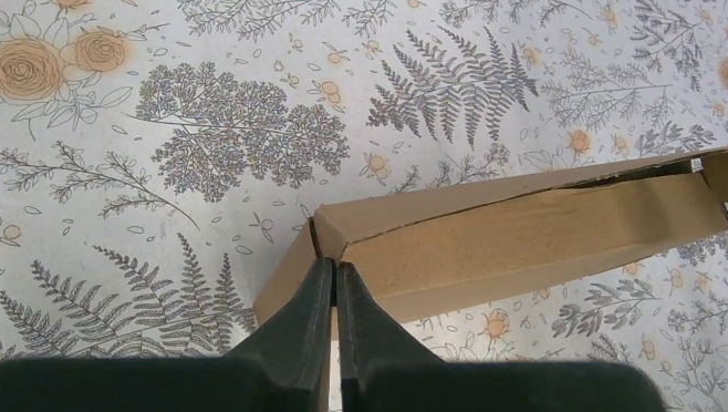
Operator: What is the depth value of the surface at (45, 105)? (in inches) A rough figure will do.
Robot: approx. 10in
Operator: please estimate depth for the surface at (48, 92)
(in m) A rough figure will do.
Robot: approx. 0.26m
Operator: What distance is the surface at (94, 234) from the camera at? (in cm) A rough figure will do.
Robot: approx. 25cm
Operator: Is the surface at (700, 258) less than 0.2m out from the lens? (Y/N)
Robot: N
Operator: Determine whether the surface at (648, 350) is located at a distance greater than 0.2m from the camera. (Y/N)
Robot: Y
